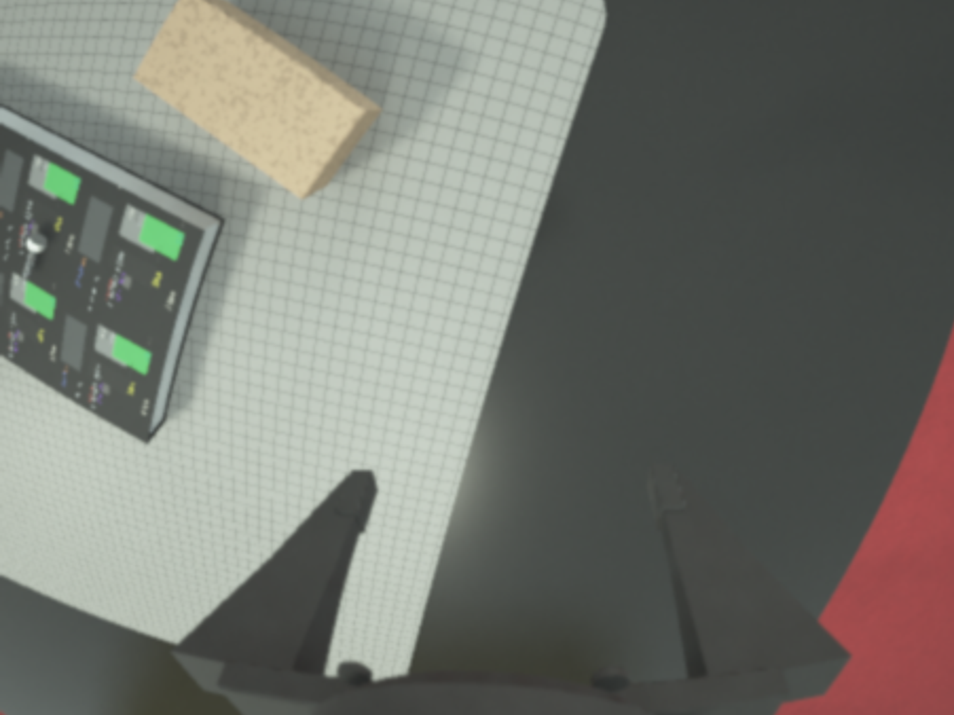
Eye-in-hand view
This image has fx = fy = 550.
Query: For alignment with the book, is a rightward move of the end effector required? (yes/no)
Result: No
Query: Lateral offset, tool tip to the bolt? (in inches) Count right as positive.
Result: -8.4
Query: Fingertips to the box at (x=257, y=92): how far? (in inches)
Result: 6.0
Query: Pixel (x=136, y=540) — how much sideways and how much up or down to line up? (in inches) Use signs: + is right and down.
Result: -10.1, 5.8
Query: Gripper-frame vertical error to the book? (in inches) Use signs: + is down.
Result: -1.2
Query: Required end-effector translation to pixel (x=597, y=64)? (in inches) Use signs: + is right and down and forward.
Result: 1.2, -3.7, 5.3
